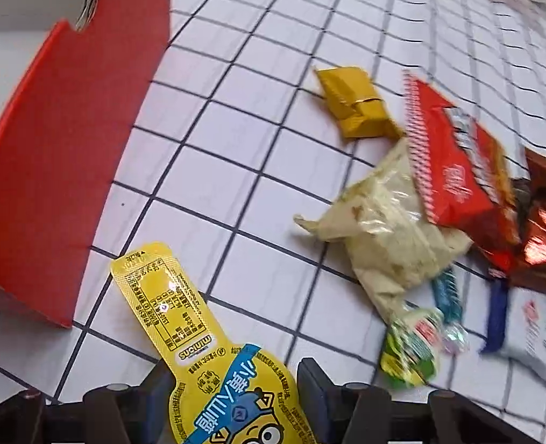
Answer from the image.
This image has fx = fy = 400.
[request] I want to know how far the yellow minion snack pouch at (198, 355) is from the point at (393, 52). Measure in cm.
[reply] Close to 28.3 cm.
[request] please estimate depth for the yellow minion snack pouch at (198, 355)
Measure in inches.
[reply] Around 5.4 in.
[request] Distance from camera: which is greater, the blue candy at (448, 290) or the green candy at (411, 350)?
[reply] The farther one is the blue candy.
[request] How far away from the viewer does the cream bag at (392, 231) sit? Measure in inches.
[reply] 7.0 in.
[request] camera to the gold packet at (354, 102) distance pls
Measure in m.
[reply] Around 0.237 m.
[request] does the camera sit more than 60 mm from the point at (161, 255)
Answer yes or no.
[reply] Yes.
